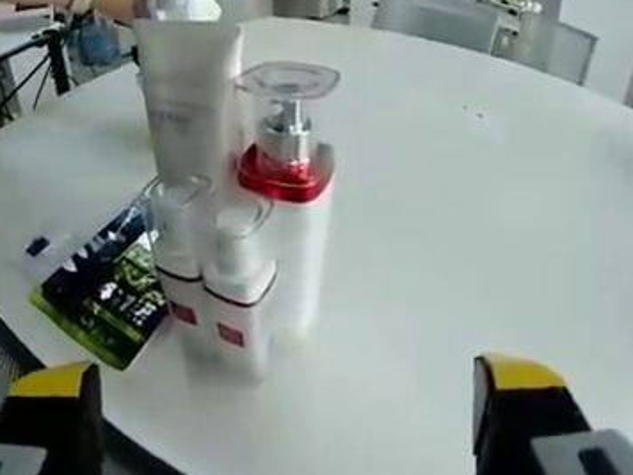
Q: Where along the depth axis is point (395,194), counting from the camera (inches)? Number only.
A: 14.3
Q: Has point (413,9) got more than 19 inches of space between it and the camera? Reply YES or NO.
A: YES
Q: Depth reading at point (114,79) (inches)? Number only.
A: 23.5
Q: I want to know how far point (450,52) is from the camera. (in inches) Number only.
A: 34.4
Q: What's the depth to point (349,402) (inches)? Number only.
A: 8.1
